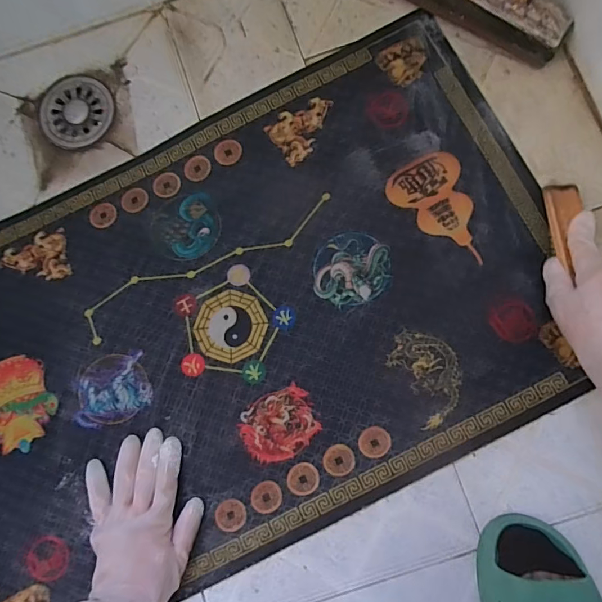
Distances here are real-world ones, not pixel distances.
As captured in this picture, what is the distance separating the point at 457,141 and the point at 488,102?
63 millimetres

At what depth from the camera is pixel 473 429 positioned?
0.457 metres

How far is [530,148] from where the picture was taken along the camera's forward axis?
0.499m

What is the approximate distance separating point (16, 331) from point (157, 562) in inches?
12.50

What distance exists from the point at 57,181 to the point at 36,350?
0.221 m

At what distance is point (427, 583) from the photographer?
0.445m

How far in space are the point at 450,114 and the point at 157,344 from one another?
44.8cm

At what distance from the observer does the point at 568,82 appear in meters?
0.509

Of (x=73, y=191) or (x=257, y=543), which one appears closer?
(x=257, y=543)

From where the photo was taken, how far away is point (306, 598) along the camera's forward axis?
1.471ft

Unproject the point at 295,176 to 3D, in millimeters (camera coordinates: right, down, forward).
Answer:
(-7, -153, 516)

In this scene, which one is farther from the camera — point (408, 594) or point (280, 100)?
point (280, 100)

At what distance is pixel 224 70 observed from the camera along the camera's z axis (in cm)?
54.7

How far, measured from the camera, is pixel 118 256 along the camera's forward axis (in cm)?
51.8

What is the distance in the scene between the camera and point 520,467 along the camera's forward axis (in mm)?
452

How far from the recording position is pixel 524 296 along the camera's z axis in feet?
1.547

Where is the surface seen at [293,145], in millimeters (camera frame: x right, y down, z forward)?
(-9, -193, 521)

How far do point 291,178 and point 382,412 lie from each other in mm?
299

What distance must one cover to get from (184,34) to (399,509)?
0.644 m

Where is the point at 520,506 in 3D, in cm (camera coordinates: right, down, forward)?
(23.3, 21.8, 44.5)
